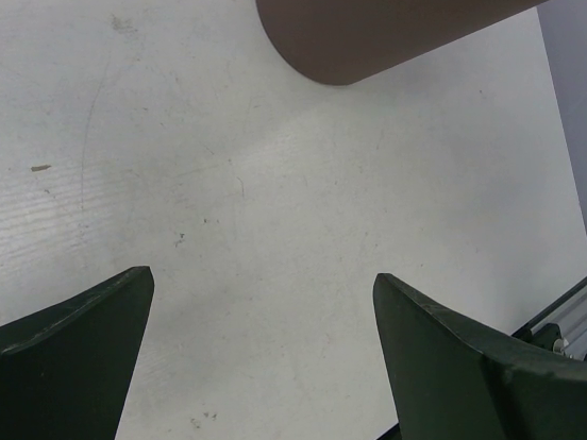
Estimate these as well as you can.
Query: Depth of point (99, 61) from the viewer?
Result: 31.4 centimeters
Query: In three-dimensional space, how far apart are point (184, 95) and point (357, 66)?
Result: 15.3 centimeters
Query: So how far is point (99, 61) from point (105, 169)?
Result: 8.3 centimeters
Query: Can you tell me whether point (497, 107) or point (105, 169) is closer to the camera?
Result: Point (105, 169)
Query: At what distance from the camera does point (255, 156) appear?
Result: 37.9 centimeters
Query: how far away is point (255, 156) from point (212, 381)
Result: 19.8 centimeters
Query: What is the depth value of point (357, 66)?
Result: 37.5 centimeters
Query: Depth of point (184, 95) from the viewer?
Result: 34.8 centimeters
